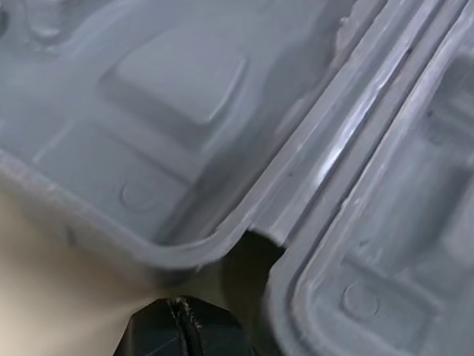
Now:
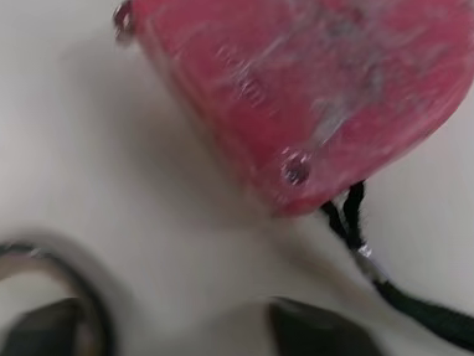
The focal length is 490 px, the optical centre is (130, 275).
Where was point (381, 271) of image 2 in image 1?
out of view
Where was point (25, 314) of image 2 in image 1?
out of view
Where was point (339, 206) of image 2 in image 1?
out of view
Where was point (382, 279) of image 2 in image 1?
out of view
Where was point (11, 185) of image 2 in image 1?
out of view
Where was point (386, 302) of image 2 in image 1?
out of view
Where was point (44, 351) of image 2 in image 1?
on the gripper
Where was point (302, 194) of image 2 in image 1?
moved
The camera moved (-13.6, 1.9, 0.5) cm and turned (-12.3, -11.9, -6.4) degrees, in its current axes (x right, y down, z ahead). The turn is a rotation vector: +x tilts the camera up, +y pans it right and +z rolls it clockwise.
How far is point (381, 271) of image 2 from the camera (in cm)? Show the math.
Match in image 1: out of view, so can't triangulate
Depth by eye ≈ 9.7 cm
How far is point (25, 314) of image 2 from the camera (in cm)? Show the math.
Match in image 1: out of view, so can't triangulate
Depth by eye ≈ 10.3 cm
